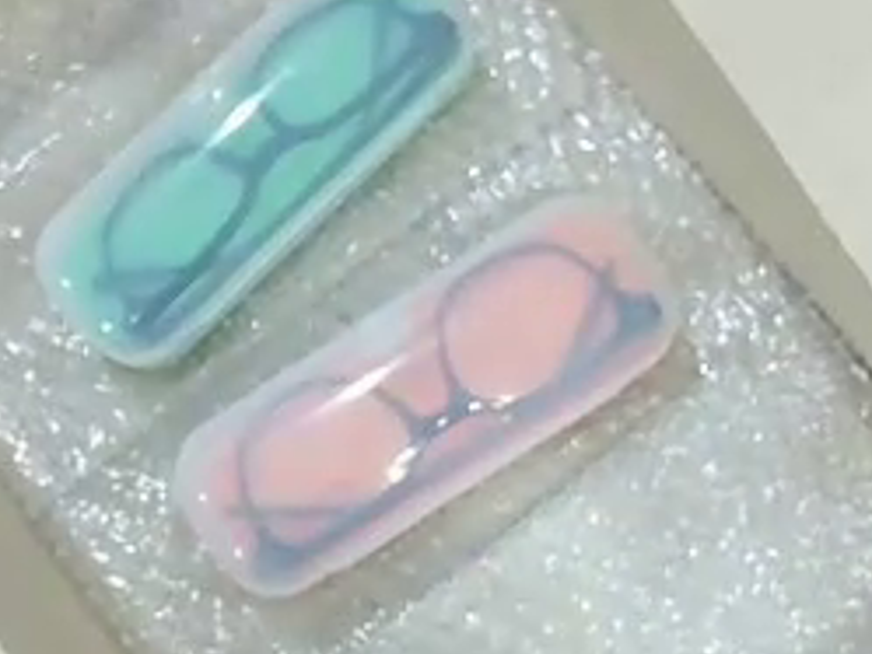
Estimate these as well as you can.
Along the horizontal axis of the image, is the pale pink case at column 436, row 393 left or right of the mint green case at column 253, row 155?
a) left
b) right
b) right
Is the pale pink case at column 436, row 393 narrow enough to fit in a gripper that opens to 0.1 m?
a) No
b) Yes
b) Yes
Compared to the pale pink case at column 436, row 393, which way vertically is the mint green case at column 253, row 155 in the image, down or up?
a) down
b) up
b) up
